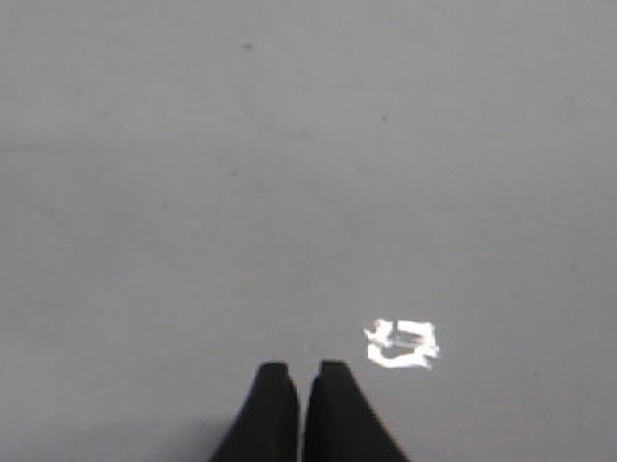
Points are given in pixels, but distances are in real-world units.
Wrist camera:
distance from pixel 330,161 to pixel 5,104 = 6 cm
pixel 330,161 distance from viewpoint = 15 cm
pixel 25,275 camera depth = 15 cm
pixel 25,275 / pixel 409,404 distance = 8 cm
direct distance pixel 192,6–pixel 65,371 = 7 cm
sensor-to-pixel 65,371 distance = 15 cm
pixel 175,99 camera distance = 15 cm
